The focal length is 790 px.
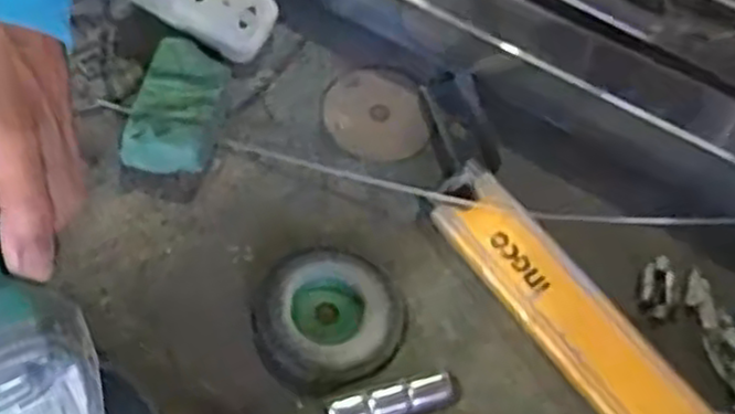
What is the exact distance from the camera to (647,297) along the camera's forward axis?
561mm

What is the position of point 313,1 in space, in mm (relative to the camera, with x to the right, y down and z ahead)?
(-46, -169, 658)

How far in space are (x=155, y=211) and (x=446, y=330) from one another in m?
0.22

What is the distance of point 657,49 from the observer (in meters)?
0.62

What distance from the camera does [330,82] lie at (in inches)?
24.71

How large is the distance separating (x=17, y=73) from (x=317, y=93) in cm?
32.4

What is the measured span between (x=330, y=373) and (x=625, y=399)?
179 mm

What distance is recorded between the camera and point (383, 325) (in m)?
0.52

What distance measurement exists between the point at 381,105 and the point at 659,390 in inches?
11.05

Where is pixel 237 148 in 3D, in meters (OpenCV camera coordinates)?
(-0.097, -0.043, 0.581)

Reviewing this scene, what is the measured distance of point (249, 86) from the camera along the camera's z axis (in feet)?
2.02

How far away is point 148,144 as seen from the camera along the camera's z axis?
0.54m

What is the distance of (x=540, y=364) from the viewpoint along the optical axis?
53.7 cm

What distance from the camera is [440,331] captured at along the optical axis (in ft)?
1.76

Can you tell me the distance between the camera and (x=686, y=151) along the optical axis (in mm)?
592

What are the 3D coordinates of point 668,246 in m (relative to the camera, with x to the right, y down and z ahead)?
(0.208, 0.029, 0.582)
